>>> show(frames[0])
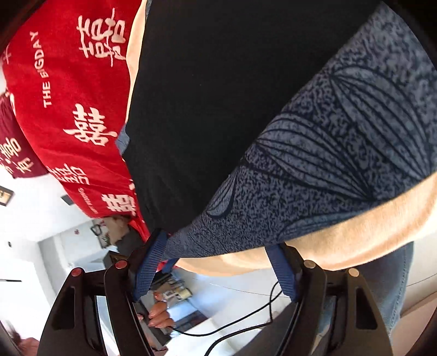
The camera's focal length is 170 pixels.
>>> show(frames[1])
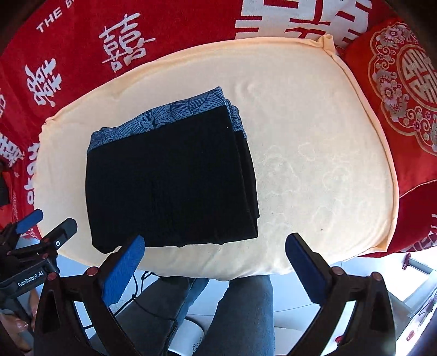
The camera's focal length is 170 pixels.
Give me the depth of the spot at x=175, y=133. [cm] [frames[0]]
15.6 cm.
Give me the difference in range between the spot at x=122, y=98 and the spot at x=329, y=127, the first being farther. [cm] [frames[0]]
36.2 cm.
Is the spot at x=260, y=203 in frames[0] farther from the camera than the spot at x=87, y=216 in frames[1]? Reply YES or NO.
NO.
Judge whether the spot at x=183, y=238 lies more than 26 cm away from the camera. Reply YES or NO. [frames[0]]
NO.
